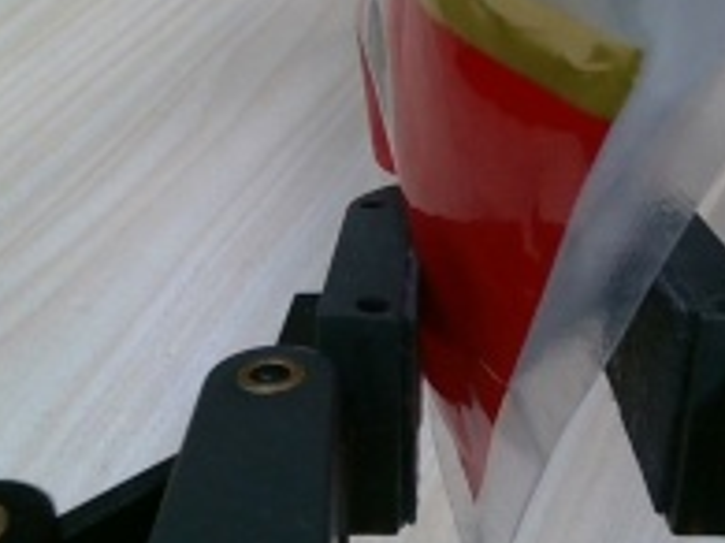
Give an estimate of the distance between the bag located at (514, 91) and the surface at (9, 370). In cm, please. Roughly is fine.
19 cm
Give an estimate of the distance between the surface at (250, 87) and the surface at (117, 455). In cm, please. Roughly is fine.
13 cm
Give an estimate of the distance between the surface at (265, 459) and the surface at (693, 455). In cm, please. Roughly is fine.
4 cm
